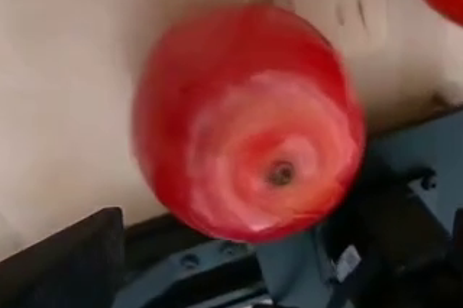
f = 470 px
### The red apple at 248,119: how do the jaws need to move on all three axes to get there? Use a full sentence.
To land the fingertips on the red apple at 248,119, translate the gripper 1.1 cm to the left, 1.9 cm up and 2.0 cm forward.

